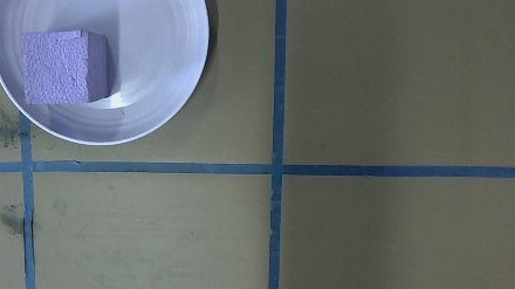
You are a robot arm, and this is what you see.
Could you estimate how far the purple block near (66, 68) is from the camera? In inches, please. 17.5 in
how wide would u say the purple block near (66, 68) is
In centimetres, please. 7.3 cm
